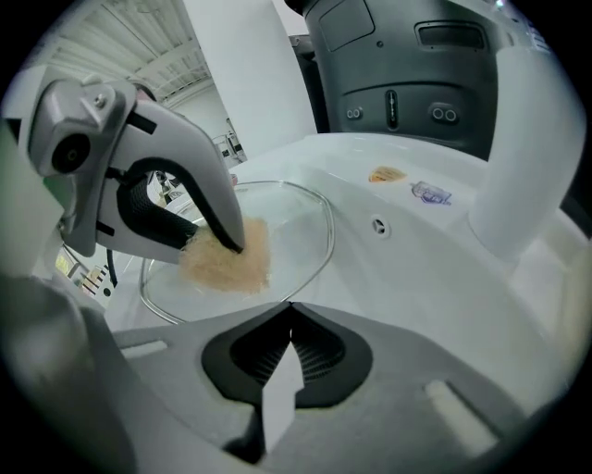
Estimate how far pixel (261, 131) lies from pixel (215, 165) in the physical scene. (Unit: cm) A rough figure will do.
39
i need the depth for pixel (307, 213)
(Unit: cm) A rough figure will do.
23
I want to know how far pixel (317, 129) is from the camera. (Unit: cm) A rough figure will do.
41
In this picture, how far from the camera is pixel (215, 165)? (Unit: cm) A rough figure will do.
7
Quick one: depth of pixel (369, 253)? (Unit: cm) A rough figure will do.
16
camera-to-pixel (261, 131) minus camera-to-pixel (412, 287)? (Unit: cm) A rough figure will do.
24
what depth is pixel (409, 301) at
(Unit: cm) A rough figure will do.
12
